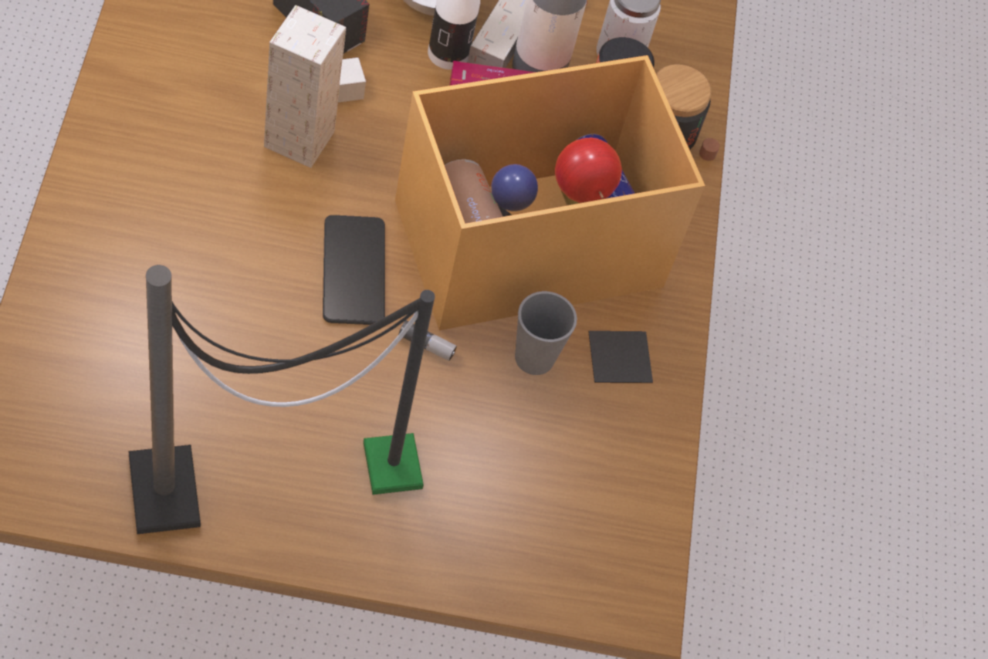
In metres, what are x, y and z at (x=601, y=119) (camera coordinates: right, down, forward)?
(0.136, -0.266, 2.289)

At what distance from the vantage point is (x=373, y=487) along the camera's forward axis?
2.080 m

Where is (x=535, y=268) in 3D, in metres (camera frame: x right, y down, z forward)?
(0.049, -0.073, 2.161)

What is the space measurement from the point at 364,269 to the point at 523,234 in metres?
0.251

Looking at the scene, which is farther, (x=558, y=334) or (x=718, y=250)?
(x=718, y=250)

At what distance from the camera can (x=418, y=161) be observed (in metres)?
2.163

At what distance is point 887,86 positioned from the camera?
3.486 m

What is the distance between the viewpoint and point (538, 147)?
230.0 centimetres

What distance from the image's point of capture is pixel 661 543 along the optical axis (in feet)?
6.924

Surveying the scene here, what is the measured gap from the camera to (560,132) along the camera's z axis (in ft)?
7.500

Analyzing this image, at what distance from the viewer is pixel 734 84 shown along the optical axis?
3434mm

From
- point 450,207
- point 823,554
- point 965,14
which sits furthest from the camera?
point 965,14

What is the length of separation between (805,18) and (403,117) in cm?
141.3

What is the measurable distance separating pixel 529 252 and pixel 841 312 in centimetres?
120.8

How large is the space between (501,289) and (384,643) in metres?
0.789

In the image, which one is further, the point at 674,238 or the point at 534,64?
the point at 534,64

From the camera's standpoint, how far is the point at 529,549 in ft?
6.831
